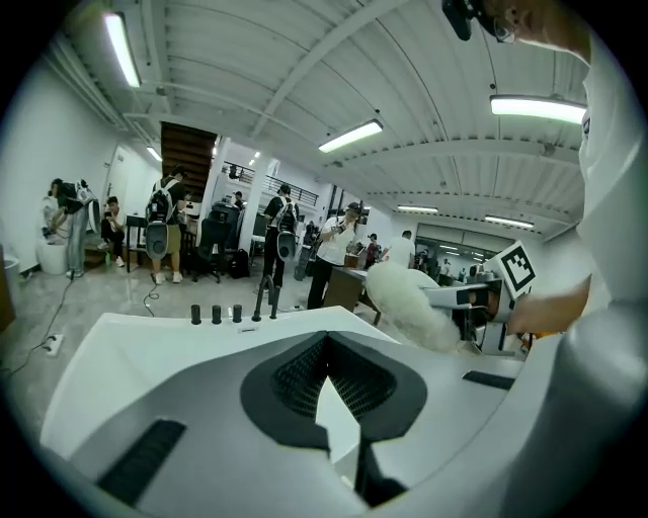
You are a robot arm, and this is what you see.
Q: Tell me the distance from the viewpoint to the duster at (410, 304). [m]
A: 0.19
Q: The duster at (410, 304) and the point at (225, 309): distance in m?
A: 2.01
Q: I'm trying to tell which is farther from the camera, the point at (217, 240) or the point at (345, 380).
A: point at (217, 240)
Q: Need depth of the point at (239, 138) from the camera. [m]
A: 2.12
